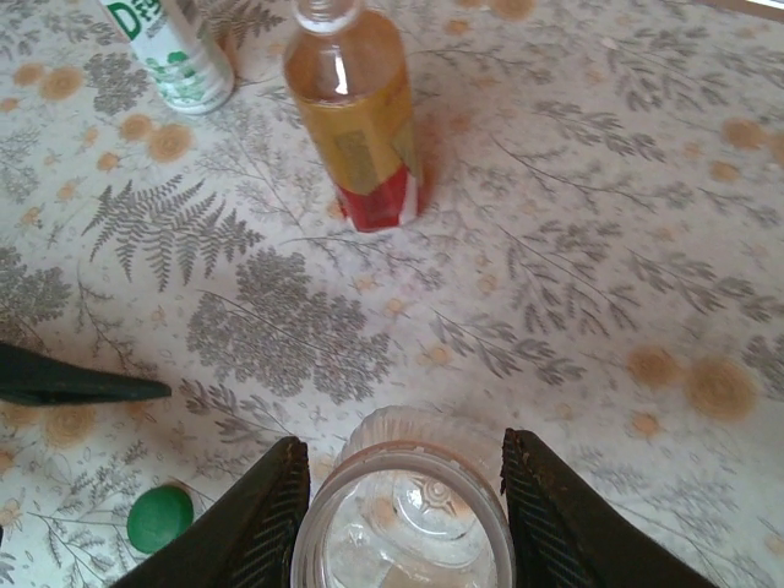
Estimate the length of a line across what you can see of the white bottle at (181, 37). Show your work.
Actual size ≈ 5.8 cm
Opposite edges: (142, 65), (204, 23)
Size in pixels = √((204 - 142)² + (65 - 23)²) = 75 px
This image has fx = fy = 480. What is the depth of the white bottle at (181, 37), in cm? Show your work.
Depth = focal length × actual size / size in pixels = 480 × 5.8 / 75 = 37.1 cm
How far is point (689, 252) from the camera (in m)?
0.332
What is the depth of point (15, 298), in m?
0.379
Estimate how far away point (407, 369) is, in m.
0.326
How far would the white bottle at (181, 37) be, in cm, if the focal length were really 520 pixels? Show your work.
Depth = focal length × actual size / size in pixels = 520 × 5.8 / 75 = 40.2 cm
